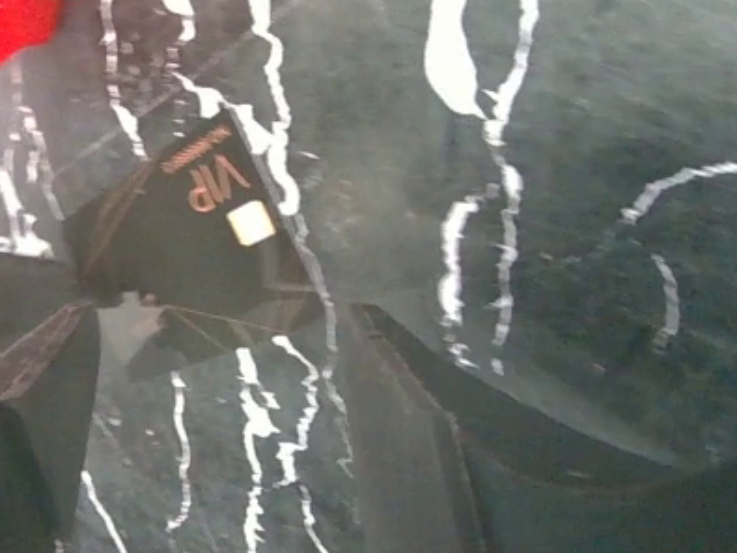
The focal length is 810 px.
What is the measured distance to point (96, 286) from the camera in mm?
231

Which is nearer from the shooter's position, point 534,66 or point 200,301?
point 534,66

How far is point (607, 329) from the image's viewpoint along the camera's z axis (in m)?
0.151

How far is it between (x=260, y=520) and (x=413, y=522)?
0.467 ft

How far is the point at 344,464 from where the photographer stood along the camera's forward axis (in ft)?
0.652

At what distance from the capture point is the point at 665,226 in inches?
5.49

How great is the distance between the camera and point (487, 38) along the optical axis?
143 millimetres

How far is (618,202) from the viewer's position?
0.142 meters

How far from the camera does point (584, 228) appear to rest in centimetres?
14.7

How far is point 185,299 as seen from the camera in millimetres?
211

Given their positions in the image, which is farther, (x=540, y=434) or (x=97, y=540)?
(x=97, y=540)

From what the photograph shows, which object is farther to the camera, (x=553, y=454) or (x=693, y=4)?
(x=693, y=4)

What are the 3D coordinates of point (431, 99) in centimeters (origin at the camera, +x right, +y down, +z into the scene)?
(1.1, -3.3, 15.3)

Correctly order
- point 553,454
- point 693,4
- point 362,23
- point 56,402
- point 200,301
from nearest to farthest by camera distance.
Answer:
point 553,454 < point 56,402 < point 693,4 < point 362,23 < point 200,301

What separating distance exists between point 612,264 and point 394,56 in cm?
5.4

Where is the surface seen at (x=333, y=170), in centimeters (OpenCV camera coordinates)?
(-0.8, -2.2, 17.1)

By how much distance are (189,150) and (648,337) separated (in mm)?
108

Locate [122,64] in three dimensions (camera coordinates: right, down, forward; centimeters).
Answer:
(-6.2, -5.3, 19.4)

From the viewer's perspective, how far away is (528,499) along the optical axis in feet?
0.200

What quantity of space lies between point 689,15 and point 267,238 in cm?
9.8

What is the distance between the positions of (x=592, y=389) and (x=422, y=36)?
7.1cm

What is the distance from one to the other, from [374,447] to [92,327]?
0.164ft

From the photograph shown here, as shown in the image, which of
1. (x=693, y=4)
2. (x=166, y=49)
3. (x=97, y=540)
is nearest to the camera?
(x=693, y=4)
